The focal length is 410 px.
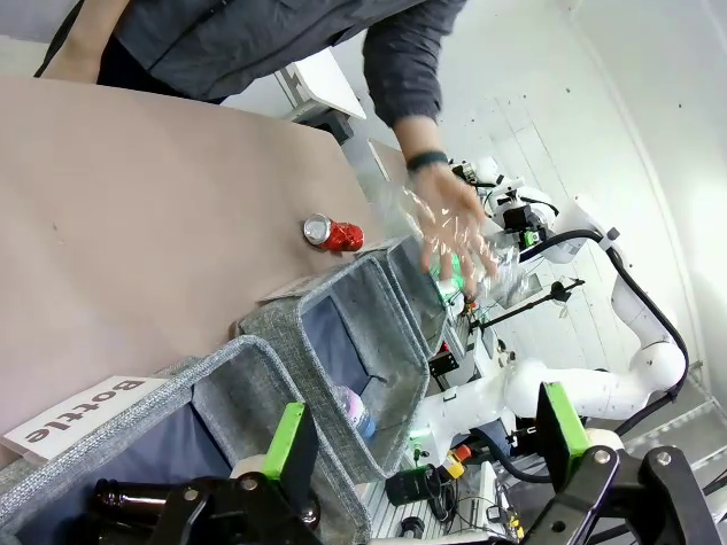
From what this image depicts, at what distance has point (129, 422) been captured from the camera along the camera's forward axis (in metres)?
0.192

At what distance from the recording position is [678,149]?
7.193 ft

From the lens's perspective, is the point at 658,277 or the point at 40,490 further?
the point at 658,277

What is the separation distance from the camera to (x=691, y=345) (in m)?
2.602

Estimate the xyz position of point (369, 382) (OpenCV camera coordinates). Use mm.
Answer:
(9, 177, 650)

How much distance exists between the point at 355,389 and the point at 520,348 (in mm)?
3151

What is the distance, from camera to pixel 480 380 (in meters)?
0.957

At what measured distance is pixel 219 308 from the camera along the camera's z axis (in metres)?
0.425

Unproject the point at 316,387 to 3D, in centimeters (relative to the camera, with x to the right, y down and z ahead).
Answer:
(-4.6, 11.0, 38.6)

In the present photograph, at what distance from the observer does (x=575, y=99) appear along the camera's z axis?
306.7 cm

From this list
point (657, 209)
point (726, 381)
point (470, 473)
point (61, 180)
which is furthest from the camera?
point (657, 209)

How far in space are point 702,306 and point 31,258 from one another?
3.425m

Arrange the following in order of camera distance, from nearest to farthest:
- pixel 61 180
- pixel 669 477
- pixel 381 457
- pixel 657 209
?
pixel 669 477, pixel 61 180, pixel 381 457, pixel 657 209

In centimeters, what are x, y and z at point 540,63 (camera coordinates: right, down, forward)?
(156.5, -189.7, 317.4)

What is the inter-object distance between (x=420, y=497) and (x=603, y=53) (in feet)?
11.664

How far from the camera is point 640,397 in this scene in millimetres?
688

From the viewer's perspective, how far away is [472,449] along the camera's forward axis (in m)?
1.106

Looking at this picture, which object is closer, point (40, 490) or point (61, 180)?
point (40, 490)

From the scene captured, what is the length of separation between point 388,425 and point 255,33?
0.563 metres

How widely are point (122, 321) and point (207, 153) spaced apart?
0.291 m

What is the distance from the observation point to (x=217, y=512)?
0.090m

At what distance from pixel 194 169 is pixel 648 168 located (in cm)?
340.5
